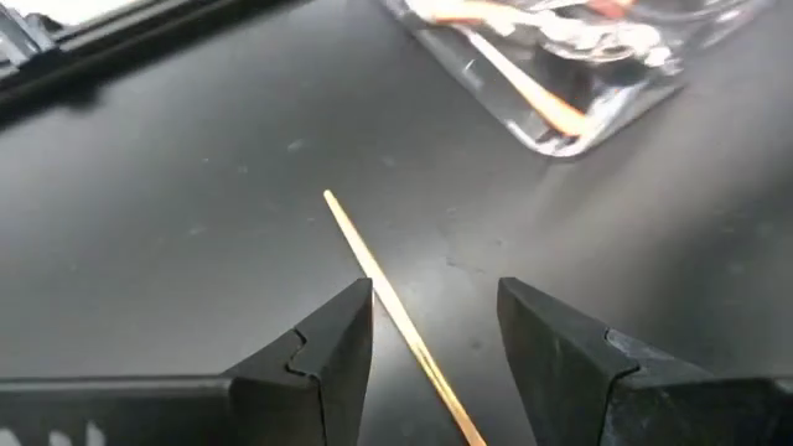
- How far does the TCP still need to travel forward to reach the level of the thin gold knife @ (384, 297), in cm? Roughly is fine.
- Looks like 8 cm.
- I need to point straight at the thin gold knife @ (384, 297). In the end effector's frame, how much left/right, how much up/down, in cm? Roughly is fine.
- Shift 2 cm to the left and 5 cm down.
